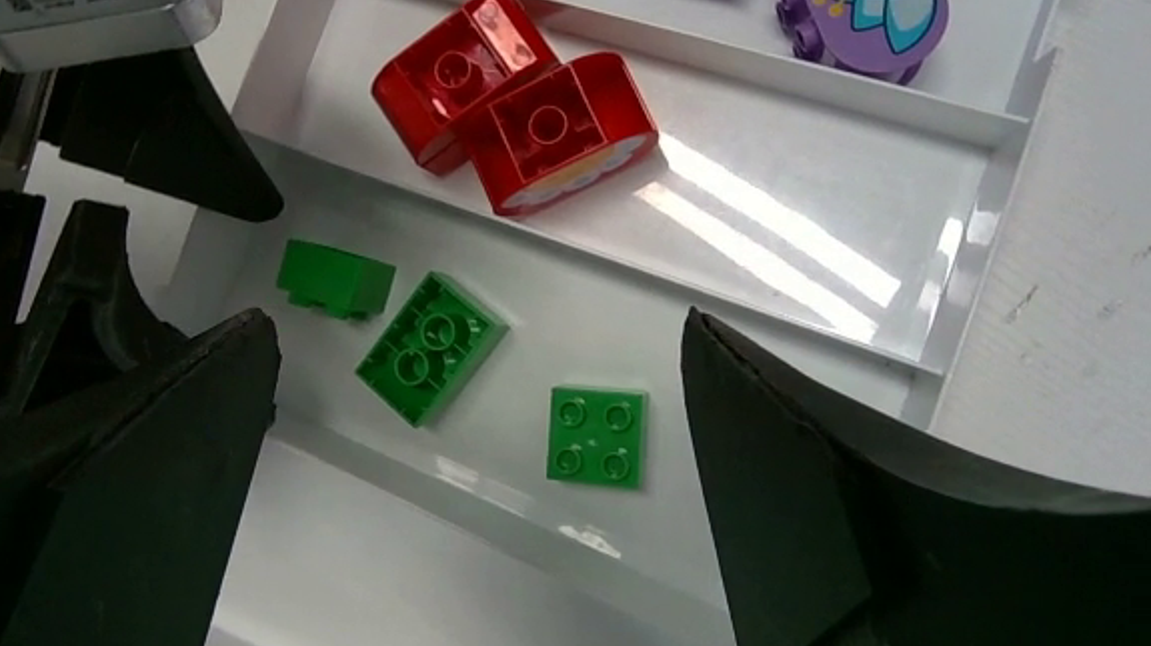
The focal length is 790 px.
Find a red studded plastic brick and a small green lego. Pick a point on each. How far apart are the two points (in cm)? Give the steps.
Red studded plastic brick: pixel (485, 47), depth ≈ 27.1 cm
Small green lego: pixel (441, 337), depth ≈ 29.1 cm
Gap in the image plane ≈ 10.4 cm
Depth gap = 29.1 - 27.1 = 2.0 cm
Straight-line distance = sqrt(gap in the image plane^2 + depth gap^2) = sqrt(10.4^2 + 2.0^2) = 10.6 cm
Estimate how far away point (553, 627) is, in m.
0.28
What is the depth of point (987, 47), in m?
0.27
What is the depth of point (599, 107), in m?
0.27
